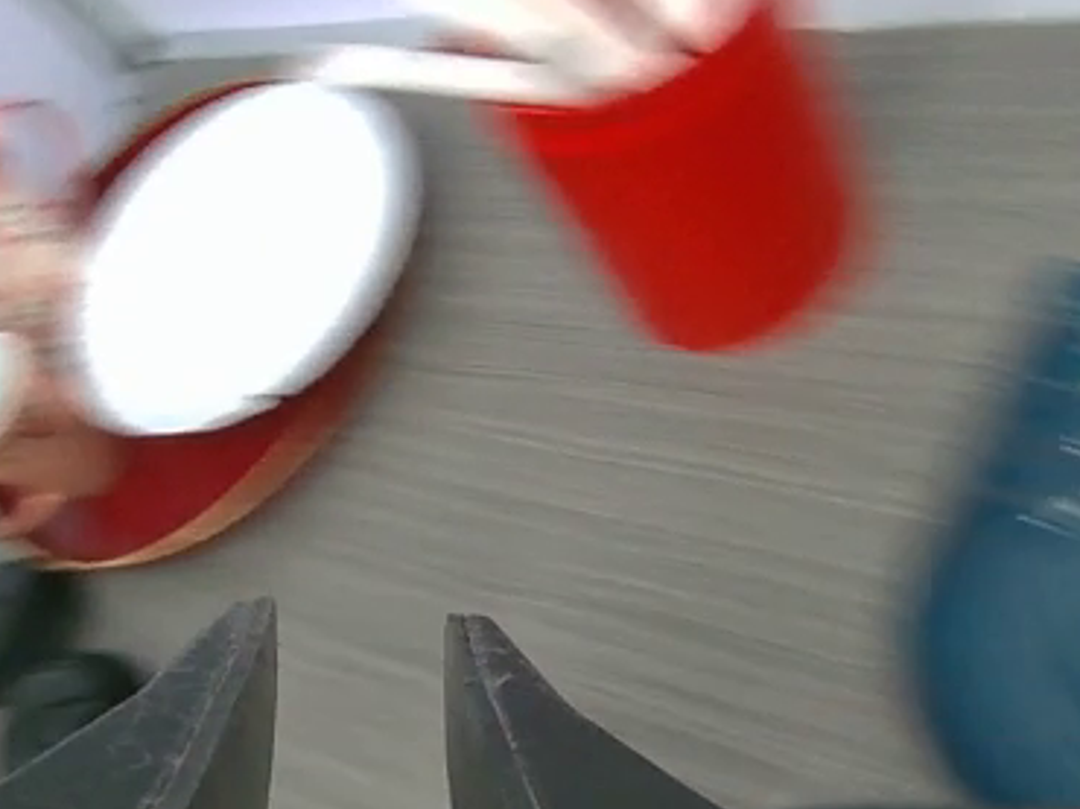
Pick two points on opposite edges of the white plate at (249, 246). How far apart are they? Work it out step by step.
Real size ≈ 21.4 cm
Edges: (88, 409), (389, 108)
Size in pixels = √((389 − 88)² + (409 − 108)²) = 426 px
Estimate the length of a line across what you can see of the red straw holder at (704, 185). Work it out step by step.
Real size ≈ 9.3 cm
Edges: (587, 238), (839, 129)
Size in pixels = √((839 − 587)² + (238 − 129)²) = 275 px
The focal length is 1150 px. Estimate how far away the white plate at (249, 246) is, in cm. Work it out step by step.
Depth = focal length × real size / size in pixels = 1150 × 21.4 / 426 = 57.8 cm
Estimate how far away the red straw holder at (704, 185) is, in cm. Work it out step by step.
Depth = focal length × real size / size in pixels = 1150 × 9.3 / 275 = 38.9 cm
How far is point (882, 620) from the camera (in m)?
0.390
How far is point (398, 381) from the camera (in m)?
0.547
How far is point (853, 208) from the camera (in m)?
0.429
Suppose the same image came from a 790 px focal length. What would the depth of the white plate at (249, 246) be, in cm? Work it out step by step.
Depth = focal length × real size / size in pixels = 790 × 21.4 / 426 = 39.7 cm
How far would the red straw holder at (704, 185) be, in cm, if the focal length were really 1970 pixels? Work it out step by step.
Depth = focal length × real size / size in pixels = 1970 × 9.3 / 275 = 66.6 cm
